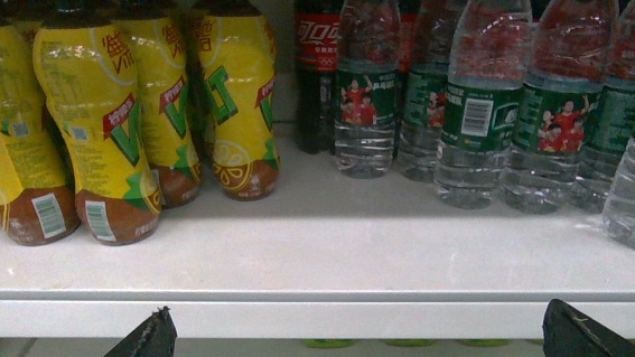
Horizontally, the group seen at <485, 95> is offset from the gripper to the right.
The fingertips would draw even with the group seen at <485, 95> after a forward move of 308 mm.
